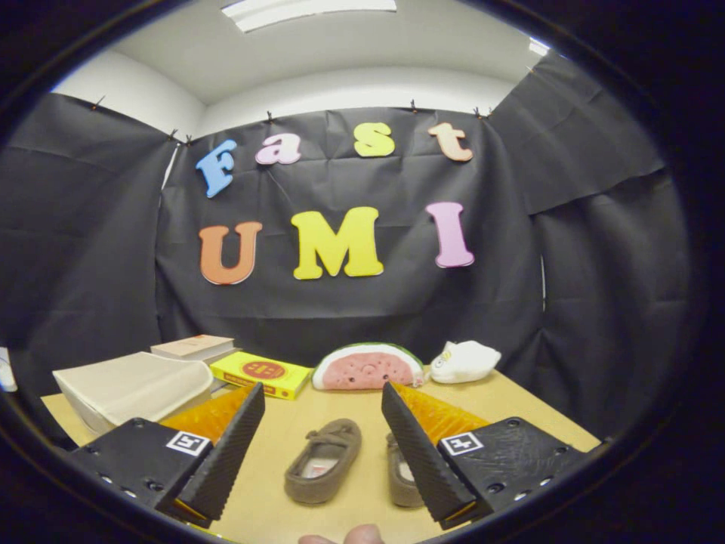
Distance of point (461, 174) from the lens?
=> About 0.947 metres.
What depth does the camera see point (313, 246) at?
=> About 0.957 metres.
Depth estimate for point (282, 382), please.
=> About 0.535 metres.
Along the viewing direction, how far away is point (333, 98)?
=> About 1.054 metres.
